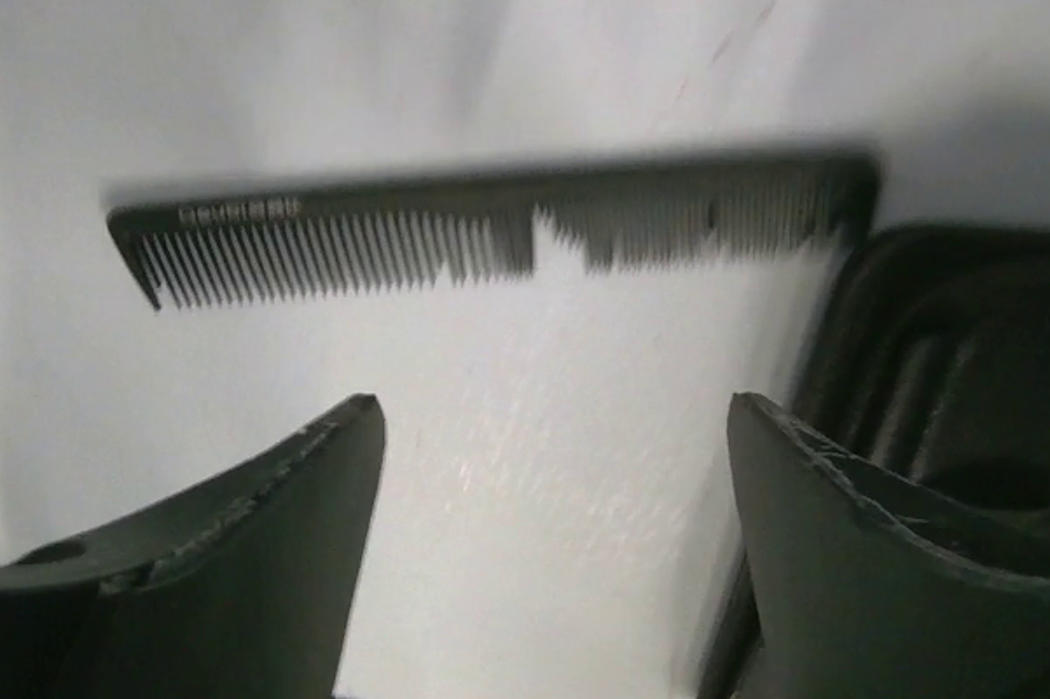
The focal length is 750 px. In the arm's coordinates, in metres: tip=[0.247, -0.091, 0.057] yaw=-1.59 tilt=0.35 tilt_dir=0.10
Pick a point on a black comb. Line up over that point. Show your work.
Black comb: at (371, 236)
Spot straight below the gripper: (566, 293)
Offset right in the picture ≈ -0.049 m
Offset up in the picture ≈ 0.015 m
Picture right, in the arm's axes = (cos(yaw), sin(yaw)) = (cos(-1.59), sin(-1.59)) = (-0.019, -1.000)
Picture up, in the arm's axes = (-sin(yaw), cos(yaw)) = (1.000, -0.019)
Move = offset right × picture right + offset up × picture up = -0.049 × (-0.019, -1.000) + 0.015 × (1.000, -0.019) = (0.016, 0.049) m
New position = tip + move = (0.247, -0.091) + (0.016, 0.049) = (0.263, -0.042) m
Length of the move = √(0.016² + 0.049²) = 0.052 m
Lined up to begin with (within 0.02 m)? 0.052 ≥ 0.02, so no
